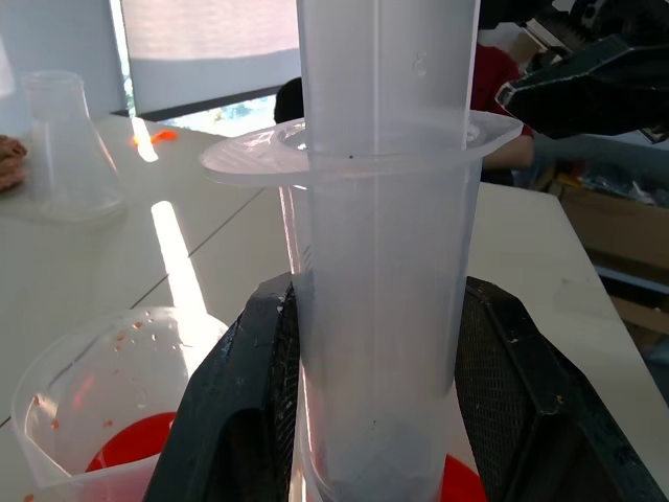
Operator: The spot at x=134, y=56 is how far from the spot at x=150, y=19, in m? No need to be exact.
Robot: 0.10 m.
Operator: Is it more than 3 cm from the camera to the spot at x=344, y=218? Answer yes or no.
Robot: Yes.
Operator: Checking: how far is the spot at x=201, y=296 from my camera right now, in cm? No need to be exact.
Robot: 35 cm.
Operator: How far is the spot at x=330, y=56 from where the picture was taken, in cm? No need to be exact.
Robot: 7 cm.
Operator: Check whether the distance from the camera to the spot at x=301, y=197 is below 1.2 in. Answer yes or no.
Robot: No.
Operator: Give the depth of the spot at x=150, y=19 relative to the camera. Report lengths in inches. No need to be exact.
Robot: 38 in.
